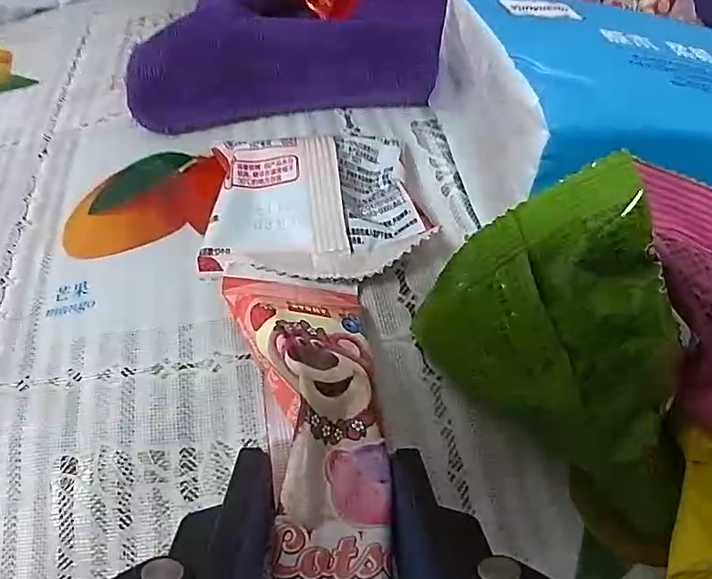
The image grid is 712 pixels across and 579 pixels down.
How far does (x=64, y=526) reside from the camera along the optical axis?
0.11m

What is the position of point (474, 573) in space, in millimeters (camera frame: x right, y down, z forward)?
(18, 41, 74)

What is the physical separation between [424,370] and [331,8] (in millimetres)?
197

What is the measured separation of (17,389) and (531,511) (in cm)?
13.8

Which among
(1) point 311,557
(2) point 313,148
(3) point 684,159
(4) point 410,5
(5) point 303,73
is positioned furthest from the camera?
(4) point 410,5

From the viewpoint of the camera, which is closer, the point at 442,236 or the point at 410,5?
the point at 442,236

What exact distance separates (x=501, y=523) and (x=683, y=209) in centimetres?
8.5

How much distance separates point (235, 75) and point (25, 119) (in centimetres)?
10.3

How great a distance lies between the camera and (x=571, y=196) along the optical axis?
112mm

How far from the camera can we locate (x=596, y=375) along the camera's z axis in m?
0.11

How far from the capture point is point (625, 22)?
0.540ft

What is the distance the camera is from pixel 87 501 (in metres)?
0.12

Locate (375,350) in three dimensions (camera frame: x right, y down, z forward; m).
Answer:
(0.005, 0.016, 0.148)

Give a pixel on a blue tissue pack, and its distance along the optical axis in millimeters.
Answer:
(637, 93), 136 millimeters

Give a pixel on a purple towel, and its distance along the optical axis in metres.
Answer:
(282, 56), 0.194 metres

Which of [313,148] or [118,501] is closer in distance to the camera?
[118,501]

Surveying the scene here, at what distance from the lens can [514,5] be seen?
162mm

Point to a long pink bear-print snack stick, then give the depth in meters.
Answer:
(332, 512), 0.100 meters

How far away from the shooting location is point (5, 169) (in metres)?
0.19

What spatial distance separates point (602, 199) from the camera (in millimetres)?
106

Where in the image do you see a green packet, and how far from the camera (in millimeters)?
(564, 321), 109 millimeters
